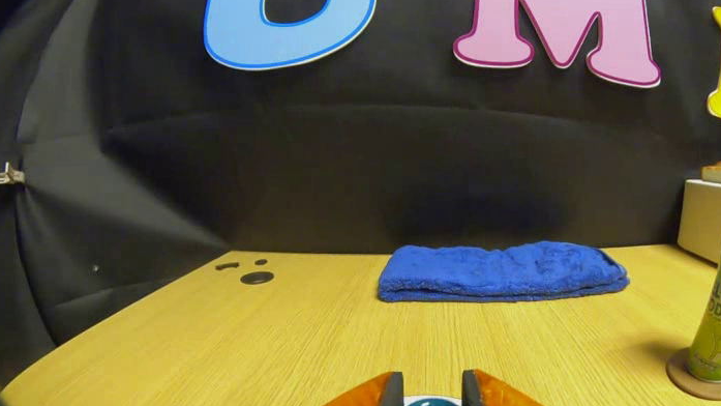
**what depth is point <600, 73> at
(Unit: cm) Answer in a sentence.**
From the lens, point <600, 73> is about 42.9 cm away.

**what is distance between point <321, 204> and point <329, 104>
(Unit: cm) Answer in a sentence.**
distance from point <321, 204> to point <329, 104> is roughly 19.9 cm

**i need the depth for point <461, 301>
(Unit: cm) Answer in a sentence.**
Point <461, 301> is at a depth of 38.6 cm.

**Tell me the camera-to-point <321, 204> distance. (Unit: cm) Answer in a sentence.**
The range from the camera to point <321, 204> is 60.2 cm.

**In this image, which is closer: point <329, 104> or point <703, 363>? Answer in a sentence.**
Between point <329, 104> and point <703, 363>, the one closer to the camera is point <703, 363>.

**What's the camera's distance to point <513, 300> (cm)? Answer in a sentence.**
The distance between the lens and point <513, 300> is 36.7 cm.

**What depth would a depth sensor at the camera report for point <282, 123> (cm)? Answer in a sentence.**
From the lens, point <282, 123> is about 55.8 cm away.

